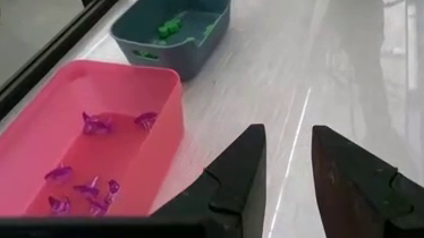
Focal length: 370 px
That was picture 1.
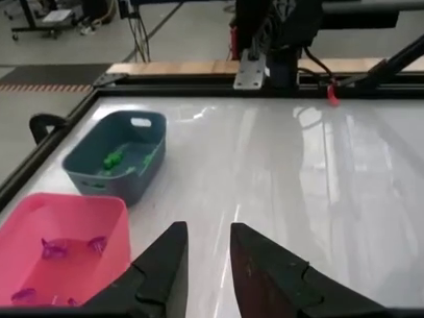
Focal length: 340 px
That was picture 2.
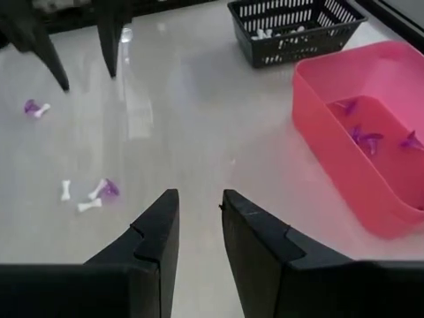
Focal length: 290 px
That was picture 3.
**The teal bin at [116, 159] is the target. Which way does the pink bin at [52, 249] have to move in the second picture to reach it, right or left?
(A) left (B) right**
(B)

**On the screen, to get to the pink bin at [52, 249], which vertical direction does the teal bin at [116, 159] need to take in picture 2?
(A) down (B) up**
(A)

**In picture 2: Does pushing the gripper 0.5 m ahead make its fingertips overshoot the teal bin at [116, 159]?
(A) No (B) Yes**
(B)

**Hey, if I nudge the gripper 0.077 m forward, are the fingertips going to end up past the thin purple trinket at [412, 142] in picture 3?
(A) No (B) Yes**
(A)

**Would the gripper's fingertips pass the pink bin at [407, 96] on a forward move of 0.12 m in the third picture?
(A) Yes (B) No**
(B)

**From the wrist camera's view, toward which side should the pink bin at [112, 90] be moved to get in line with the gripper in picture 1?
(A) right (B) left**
(A)

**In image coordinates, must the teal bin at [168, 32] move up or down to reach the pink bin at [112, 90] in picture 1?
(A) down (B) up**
(A)

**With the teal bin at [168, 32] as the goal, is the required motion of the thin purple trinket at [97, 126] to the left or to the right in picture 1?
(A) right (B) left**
(A)

